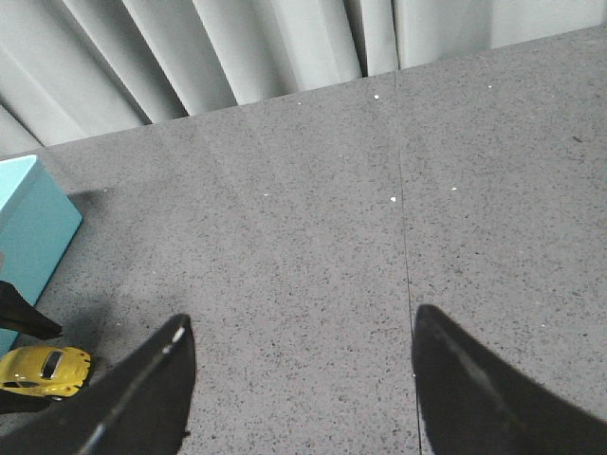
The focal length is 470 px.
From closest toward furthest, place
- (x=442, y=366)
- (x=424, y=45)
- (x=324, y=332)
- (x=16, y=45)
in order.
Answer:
1. (x=442, y=366)
2. (x=324, y=332)
3. (x=424, y=45)
4. (x=16, y=45)

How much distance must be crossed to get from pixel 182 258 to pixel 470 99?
1.226ft

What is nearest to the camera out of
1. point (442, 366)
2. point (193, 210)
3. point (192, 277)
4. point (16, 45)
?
point (442, 366)

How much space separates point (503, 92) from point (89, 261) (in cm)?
51.8

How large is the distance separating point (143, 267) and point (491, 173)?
381 mm

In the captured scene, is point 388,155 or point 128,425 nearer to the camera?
point 128,425

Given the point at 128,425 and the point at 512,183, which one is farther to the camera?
the point at 512,183

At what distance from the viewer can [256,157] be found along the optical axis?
0.596m

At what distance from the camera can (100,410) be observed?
0.072m

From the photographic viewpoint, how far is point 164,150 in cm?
67.6

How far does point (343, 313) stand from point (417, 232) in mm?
105

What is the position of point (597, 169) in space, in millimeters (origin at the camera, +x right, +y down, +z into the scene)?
(267, -43, 423)

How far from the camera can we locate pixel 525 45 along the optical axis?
576 mm

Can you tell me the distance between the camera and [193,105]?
2.360 ft

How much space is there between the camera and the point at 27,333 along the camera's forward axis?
43.6 centimetres

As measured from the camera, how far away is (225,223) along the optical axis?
1.742ft

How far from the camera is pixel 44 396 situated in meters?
0.438

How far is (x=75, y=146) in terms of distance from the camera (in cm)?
76.5

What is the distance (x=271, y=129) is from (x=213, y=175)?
0.102 m

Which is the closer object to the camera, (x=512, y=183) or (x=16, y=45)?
(x=512, y=183)

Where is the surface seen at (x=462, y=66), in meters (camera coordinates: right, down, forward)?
(0.202, -0.187, 0.587)

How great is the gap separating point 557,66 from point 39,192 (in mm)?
609

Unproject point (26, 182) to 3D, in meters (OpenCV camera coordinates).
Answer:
(-0.308, -0.038, 0.529)
